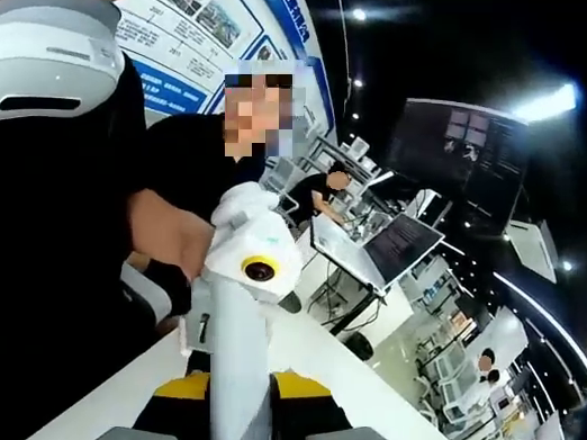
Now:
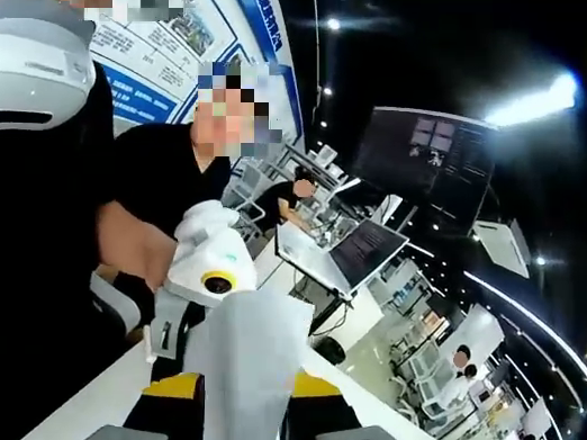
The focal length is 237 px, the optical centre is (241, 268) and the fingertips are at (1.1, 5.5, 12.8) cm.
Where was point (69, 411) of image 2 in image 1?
[85, 407]
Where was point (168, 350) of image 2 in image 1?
[205, 344]
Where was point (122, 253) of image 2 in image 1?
[155, 241]
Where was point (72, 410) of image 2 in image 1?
[89, 405]
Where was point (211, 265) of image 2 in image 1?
[252, 249]
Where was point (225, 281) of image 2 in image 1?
[267, 267]
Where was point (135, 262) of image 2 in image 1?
[170, 249]
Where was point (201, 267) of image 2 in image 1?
[241, 252]
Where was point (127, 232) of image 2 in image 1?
[161, 219]
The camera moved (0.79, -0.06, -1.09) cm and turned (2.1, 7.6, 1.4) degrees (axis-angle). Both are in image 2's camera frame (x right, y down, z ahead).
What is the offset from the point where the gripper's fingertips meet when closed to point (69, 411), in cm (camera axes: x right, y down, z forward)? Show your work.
Match in image 1: (85, 407)
Lens distortion: too large to triangulate
Estimated depth: about 16.1 cm
Right of the camera: about -17.8 cm
Down from the camera: about 14.8 cm
Offset = (right, down, depth) - fingertips = (-17.8, 14.8, 16.1) - (1.1, 5.5, 12.8) = (-18.9, 9.3, 3.3) cm
Would closing now pinch that exact spot? no
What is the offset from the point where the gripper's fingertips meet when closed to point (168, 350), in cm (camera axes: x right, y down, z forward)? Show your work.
Match in image 1: (205, 344)
Lens distortion: small
With the camera's turn undone = (205, 344) rotated by (-2.1, -7.6, -1.4) degrees = (173, 357)
Disparity in y = 357 - 350 = 7 px, too small to triangulate
Estimated depth: about 18.5 cm
Right of the camera: about -6.2 cm
Down from the camera: about 7.0 cm
Offset = (right, down, depth) - fingertips = (-6.2, 7.0, 18.5) - (1.1, 5.5, 12.8) = (-7.3, 1.5, 5.7) cm
Would closing now pinch that exact spot? no
